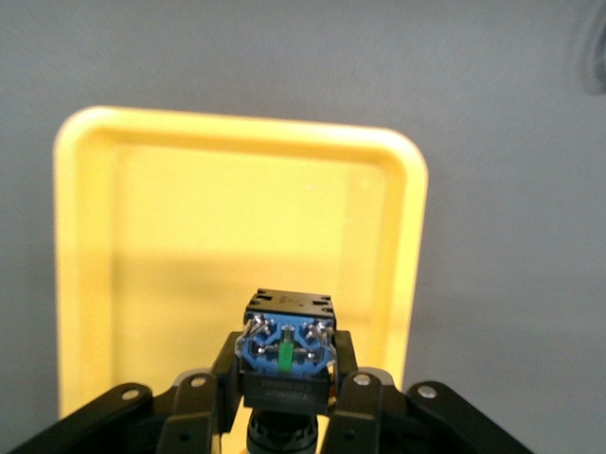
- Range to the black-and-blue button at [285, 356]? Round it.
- That's 5 inches.
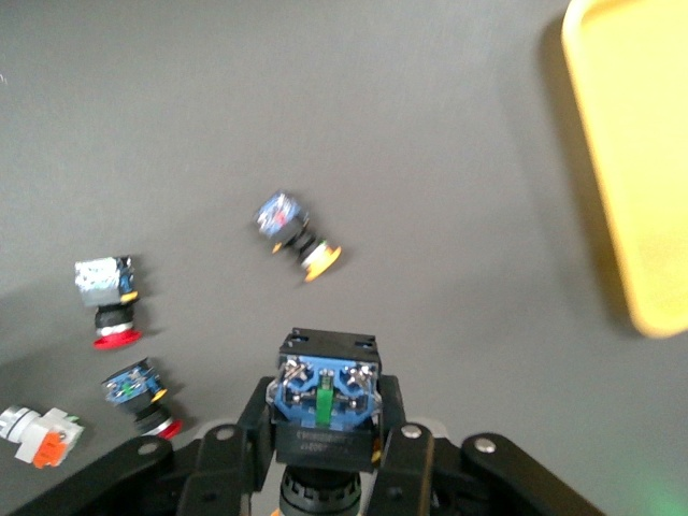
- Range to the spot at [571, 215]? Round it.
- That's 16 inches.
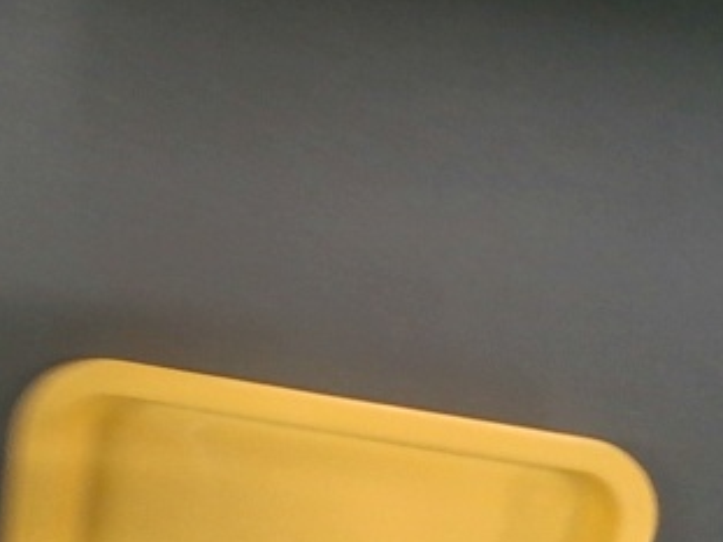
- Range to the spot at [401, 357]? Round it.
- That's 15 inches.
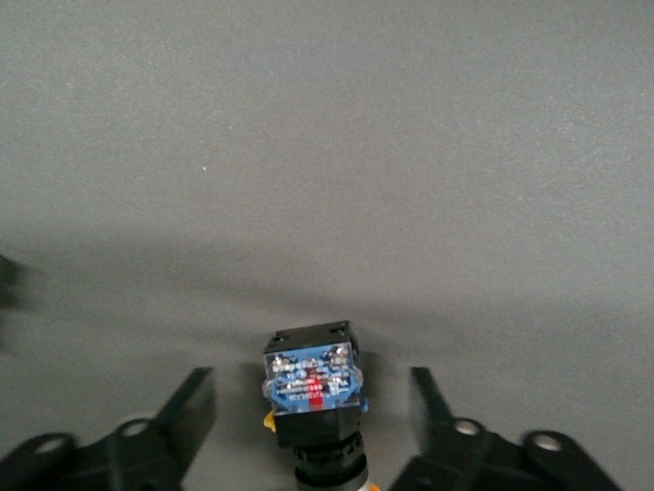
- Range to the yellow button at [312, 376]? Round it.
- That's 6 inches.
